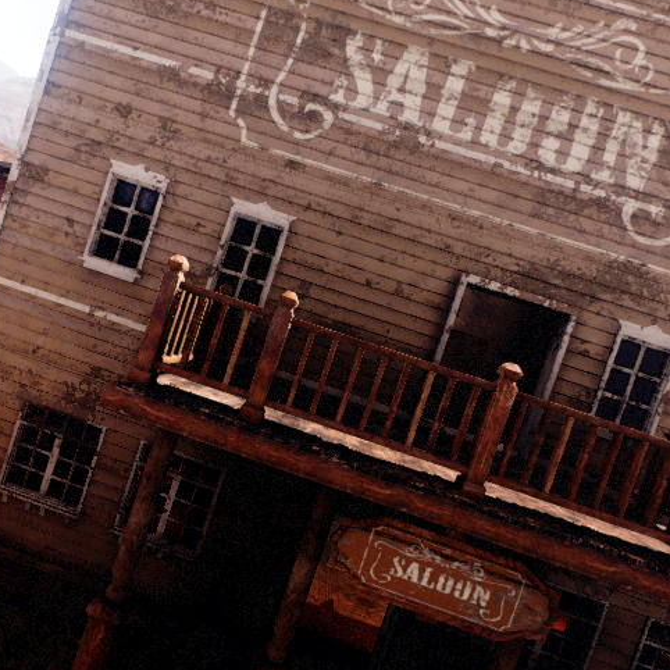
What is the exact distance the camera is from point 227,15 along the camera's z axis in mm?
6843

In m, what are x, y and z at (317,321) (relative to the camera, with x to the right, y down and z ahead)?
(-0.30, -0.19, 6.80)

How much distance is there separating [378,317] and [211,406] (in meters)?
3.70

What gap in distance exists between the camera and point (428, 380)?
371 centimetres

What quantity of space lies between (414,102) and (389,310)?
3133mm

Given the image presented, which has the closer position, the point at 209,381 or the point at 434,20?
the point at 209,381

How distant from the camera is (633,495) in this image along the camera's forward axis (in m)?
5.96

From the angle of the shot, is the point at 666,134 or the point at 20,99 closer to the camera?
the point at 666,134

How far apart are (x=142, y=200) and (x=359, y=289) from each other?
23.5ft

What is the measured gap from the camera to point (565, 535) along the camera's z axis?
354cm

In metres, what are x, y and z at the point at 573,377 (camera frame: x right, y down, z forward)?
(3.47, 0.65, 6.91)

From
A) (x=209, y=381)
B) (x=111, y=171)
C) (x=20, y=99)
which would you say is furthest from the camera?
(x=20, y=99)

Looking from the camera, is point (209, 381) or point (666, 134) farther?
point (666, 134)

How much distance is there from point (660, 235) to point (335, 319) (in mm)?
4855

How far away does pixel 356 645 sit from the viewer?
7435mm

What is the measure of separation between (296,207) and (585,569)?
557 cm

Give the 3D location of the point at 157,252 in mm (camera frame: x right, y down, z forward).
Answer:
(-2781, -1274, 6739)

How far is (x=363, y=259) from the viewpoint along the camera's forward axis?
684 cm

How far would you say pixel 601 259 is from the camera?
22.9 ft

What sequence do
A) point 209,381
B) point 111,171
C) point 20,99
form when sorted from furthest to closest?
point 20,99, point 111,171, point 209,381

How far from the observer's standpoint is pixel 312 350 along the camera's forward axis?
6.79m

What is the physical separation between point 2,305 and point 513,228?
26.2 ft

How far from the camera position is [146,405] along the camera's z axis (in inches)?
137
